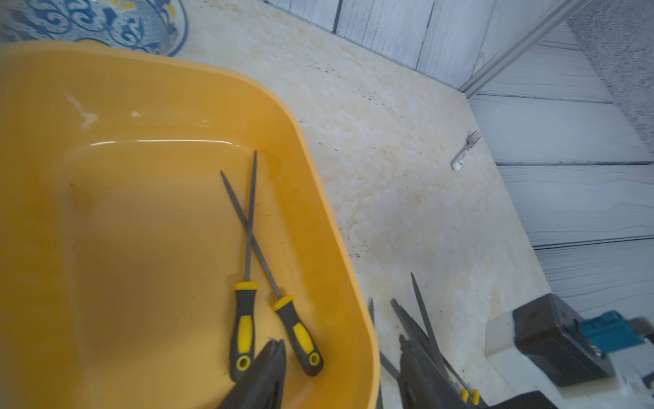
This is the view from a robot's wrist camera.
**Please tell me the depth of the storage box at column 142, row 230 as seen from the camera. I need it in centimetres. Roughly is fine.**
16 cm

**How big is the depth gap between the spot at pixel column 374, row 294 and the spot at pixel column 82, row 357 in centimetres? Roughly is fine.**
12 cm

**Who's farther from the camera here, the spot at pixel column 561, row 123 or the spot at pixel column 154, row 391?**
the spot at pixel column 561, row 123

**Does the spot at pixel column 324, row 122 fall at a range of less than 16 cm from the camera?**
no

